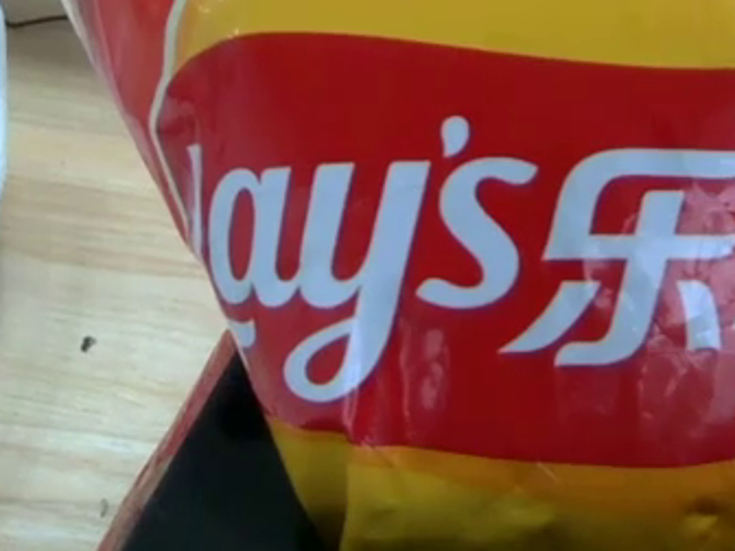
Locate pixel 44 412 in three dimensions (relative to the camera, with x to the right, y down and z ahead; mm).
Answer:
(-108, 46, 256)

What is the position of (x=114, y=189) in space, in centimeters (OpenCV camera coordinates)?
(-11.3, -3.9, 33.7)

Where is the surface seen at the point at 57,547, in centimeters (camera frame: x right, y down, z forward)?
(-9.0, 8.0, 22.4)

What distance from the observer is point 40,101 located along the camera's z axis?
377 millimetres

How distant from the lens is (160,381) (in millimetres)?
268

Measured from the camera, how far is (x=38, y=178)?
337 mm

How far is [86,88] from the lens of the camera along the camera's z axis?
0.389m

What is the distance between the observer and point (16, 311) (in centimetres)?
28.3

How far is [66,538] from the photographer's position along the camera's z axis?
0.744 feet

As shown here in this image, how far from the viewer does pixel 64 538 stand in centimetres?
22.7

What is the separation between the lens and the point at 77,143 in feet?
1.174

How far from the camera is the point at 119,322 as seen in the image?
285 millimetres

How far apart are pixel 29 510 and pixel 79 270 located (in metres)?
0.102
